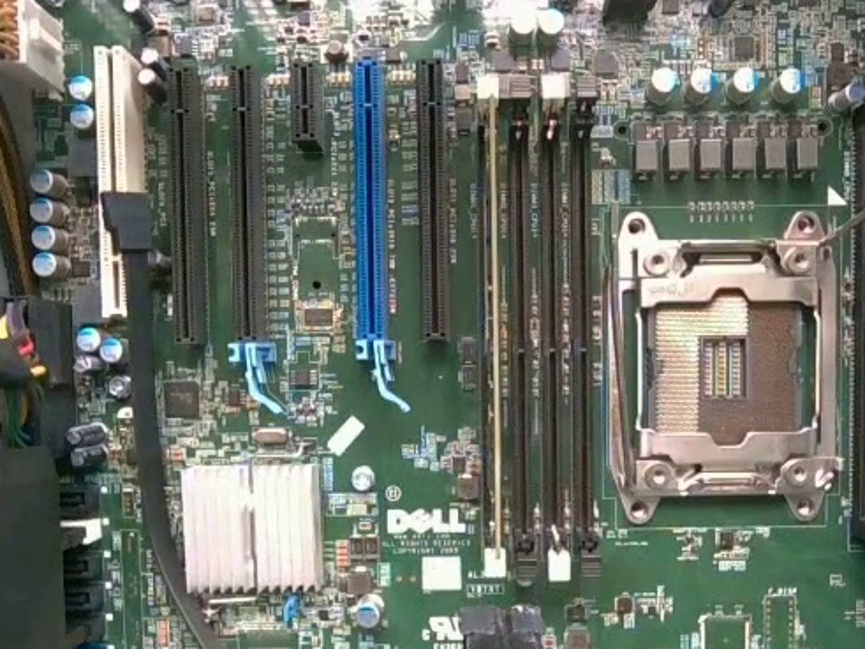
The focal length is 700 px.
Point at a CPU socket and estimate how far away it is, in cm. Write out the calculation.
Pixel: (723, 325)
Endpoints: (719, 240), (725, 494)
Size in the image = √((725 - 719)² + (494 - 240)²) = 254 px
Real size ≈ 8.3 cm
Distance from the camera = focal length × real size / size in the image = 700 × 8.3 / 254 = 22.9 cm
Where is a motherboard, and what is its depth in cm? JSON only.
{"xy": [522, 325], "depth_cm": 22.9}
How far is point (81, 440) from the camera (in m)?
0.225
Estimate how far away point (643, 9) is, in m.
0.222
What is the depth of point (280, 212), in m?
0.232
